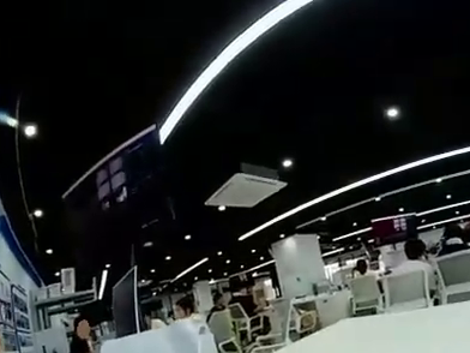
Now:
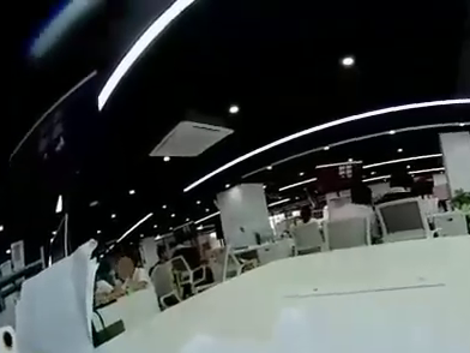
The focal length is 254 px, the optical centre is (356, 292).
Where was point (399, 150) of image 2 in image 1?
[448, 197]
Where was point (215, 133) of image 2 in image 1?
[269, 186]
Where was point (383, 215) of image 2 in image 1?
[440, 268]
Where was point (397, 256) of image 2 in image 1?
[466, 321]
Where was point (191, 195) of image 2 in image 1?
[246, 243]
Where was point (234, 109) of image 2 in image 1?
[287, 163]
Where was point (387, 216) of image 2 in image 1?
[445, 269]
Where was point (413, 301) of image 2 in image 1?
out of view
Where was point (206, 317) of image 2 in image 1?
out of view
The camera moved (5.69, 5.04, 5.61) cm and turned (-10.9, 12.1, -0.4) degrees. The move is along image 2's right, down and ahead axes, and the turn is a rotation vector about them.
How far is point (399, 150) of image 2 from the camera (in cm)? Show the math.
Match in image 1: (448, 197)
Lens distortion: too large to triangulate
Depth by eye ≈ 522.0 cm
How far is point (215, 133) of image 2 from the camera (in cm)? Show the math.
Match in image 1: (269, 186)
Lens distortion: too large to triangulate
Depth by eye ≈ 252.5 cm
